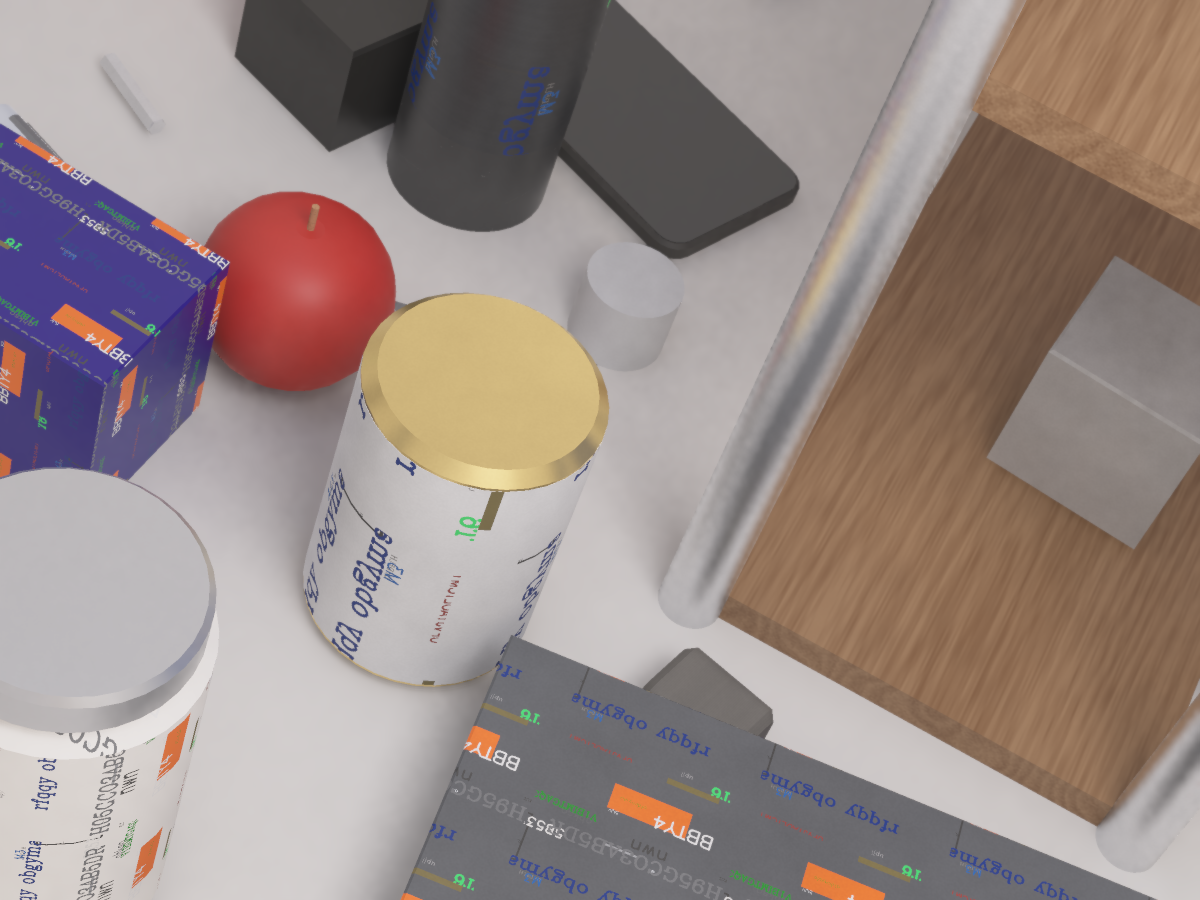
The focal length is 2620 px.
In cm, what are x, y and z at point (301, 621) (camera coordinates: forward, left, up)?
(82.6, 9.4, -5.4)

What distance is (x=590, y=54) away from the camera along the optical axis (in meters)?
0.907

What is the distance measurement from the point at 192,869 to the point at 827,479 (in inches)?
10.48

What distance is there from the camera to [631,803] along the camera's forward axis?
76.5cm

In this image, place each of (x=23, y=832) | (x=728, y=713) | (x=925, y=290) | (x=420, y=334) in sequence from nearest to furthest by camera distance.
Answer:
(x=23, y=832) → (x=420, y=334) → (x=728, y=713) → (x=925, y=290)

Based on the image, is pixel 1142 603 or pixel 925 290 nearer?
pixel 1142 603

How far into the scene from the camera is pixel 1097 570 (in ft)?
2.977

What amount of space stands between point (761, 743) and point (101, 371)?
0.226m

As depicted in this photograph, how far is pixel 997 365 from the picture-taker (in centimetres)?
95.8

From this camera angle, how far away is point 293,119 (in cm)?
96.3

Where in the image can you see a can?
(452, 486)

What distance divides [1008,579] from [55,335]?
0.332 metres

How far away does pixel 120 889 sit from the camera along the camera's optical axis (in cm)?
71.0

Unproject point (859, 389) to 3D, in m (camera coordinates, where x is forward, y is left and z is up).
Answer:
(0.933, -0.092, 0.022)

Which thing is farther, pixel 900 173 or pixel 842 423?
pixel 842 423

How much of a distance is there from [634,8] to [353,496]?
349mm

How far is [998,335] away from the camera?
0.968 metres

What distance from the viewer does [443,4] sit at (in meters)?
0.888
